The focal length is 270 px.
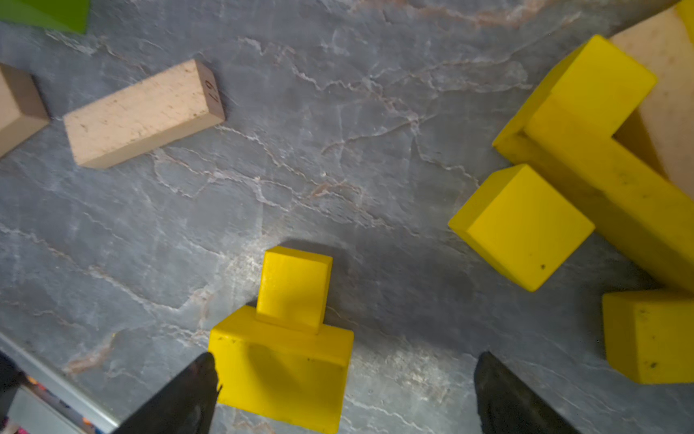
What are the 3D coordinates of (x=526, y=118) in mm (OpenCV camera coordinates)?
(65, -33, 100)

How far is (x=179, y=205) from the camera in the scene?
141mm

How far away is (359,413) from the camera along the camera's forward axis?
0.439 feet

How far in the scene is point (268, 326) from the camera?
0.393 ft

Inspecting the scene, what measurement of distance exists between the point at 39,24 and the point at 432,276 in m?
0.236

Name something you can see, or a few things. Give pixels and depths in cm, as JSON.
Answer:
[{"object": "wide yellow block", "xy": [281, 375], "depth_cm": 10.9}, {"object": "small yellow cube", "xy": [294, 288], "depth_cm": 11.9}]

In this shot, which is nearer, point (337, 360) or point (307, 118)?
point (337, 360)

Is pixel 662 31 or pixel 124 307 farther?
pixel 124 307

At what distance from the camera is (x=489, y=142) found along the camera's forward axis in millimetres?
122

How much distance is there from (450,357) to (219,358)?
0.101 meters

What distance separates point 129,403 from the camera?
0.489ft

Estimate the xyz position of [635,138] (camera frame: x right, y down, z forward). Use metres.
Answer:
(0.115, -0.029, 0.110)

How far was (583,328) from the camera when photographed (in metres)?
0.121

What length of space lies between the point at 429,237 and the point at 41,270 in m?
0.214

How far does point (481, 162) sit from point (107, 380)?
223 millimetres

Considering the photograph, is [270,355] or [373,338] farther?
[373,338]

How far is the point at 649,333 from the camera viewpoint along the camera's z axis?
10.5 centimetres

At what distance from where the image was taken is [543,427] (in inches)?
2.75
